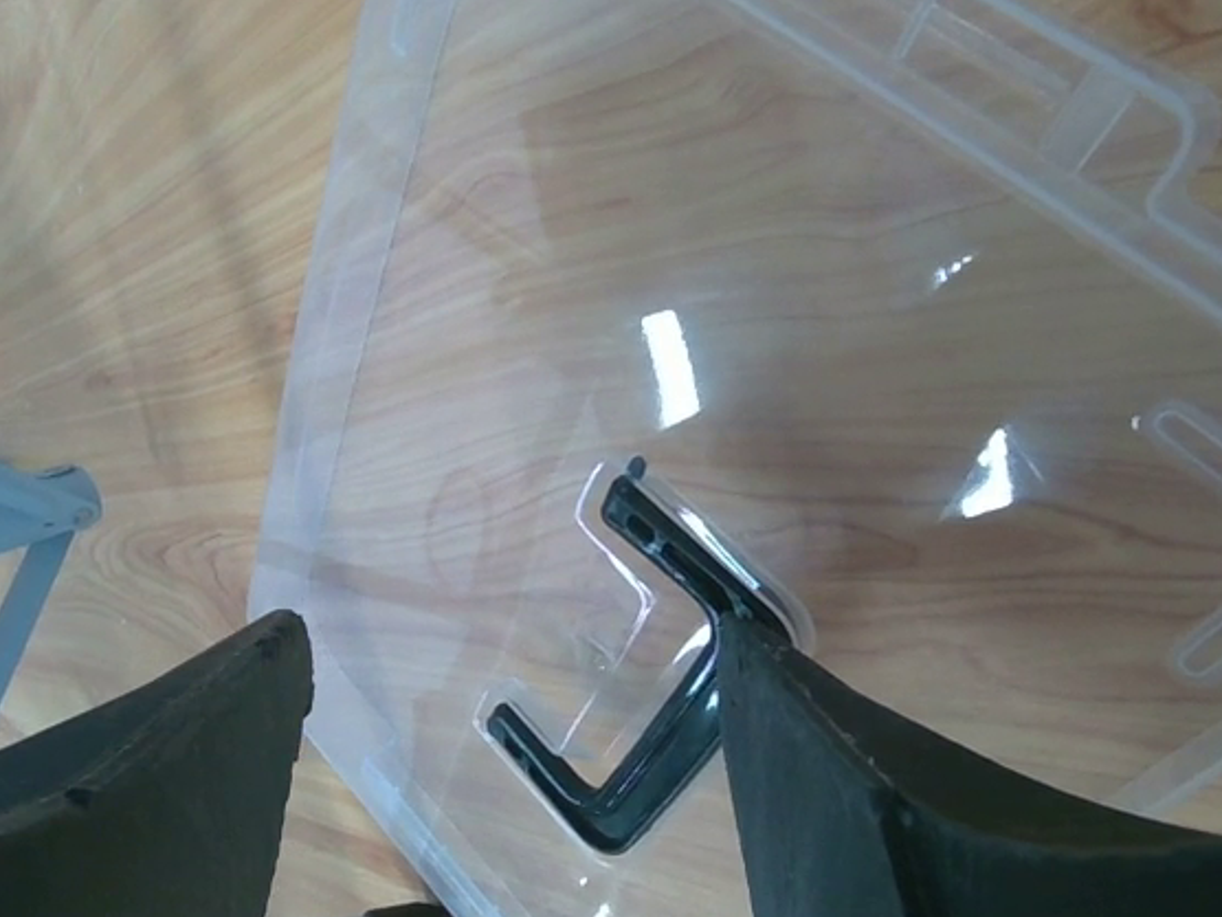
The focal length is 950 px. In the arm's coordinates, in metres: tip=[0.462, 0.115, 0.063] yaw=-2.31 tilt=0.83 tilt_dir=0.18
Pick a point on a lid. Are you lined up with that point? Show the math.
Lid: pixel (781, 245)
Spot straight below the gripper: (641, 560)
Gap right in the image ≈ 0.017 m
Gap up in the image ≈ 0.057 m
Image right, in the arm's axes = (cos(yaw), sin(yaw)) = (cos(-2.31), sin(-2.31)) = (-0.674, -0.739)
Image up, in the arm's axes = (-sin(yaw), cos(yaw)) = (0.739, -0.674)
Move = gap right × image right + gap up × image up = 0.017 × (-0.674, -0.739) + 0.057 × (0.739, -0.674) = (0.031, -0.051) m
Target = tip + move = (0.462, 0.115) + (0.031, -0.051) = (0.493, 0.064) m
Length of the move = √(0.031² + (-0.051)²) = 0.060 m
Lined up (within 0.02 m)? 0.060 ≥ 0.02, so no
